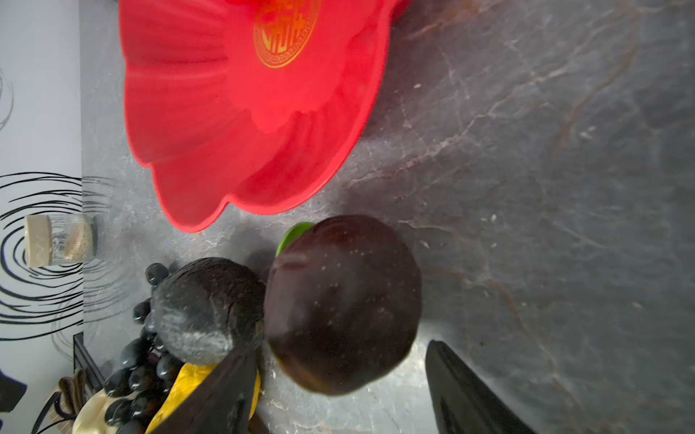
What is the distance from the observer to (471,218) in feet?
0.32

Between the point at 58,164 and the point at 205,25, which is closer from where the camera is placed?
the point at 205,25

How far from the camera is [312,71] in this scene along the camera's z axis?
14.1 cm

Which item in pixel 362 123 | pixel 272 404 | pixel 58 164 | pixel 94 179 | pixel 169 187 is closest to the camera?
pixel 362 123

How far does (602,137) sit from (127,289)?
0.48 metres

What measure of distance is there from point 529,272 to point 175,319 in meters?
0.17

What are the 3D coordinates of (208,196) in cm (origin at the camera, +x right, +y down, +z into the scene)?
(-7.4, -1.0, 13.7)

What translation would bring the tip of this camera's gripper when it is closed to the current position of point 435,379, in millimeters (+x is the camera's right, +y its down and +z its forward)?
(35, 4, -8)

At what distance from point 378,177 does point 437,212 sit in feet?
0.11

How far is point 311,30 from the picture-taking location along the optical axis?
14.1 cm

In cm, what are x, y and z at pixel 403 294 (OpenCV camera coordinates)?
(2.0, 2.4, 7.8)

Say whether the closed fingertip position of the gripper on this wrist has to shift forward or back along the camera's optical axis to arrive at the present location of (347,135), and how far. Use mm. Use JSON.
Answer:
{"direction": "back", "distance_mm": 23}

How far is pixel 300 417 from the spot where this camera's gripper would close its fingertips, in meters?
0.10

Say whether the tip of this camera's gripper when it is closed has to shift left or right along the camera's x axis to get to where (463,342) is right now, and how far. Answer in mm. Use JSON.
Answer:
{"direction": "right", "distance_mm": 52}

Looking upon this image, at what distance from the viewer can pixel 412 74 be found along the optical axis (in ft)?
0.36

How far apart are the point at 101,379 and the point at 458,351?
1.983 ft

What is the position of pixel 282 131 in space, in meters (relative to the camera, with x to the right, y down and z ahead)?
(-0.036, -0.050, 0.153)

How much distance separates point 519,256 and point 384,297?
0.06m

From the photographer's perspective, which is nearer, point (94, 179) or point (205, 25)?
point (205, 25)

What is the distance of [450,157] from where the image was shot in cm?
10.2

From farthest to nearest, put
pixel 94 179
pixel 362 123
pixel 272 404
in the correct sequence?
pixel 94 179 → pixel 272 404 → pixel 362 123

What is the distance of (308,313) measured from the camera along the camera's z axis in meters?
0.07

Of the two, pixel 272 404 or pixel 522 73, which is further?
pixel 272 404

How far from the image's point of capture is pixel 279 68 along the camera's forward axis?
0.513ft

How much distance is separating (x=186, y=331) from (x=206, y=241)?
3.99 inches

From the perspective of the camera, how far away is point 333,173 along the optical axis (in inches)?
2.91

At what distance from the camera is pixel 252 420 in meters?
0.18
